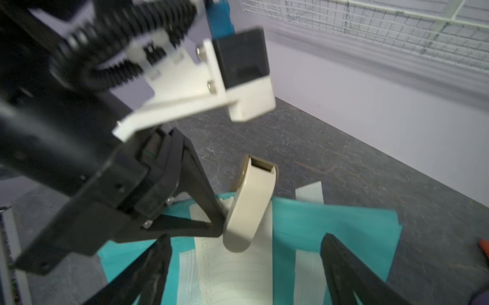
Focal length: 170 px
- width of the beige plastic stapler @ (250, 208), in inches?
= 1.0
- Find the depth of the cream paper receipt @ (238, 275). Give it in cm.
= 14.3
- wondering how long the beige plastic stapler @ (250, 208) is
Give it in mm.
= 71
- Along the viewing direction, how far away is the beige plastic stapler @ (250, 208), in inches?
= 5.0
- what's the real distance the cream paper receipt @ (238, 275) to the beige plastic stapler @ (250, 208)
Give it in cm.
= 6.0
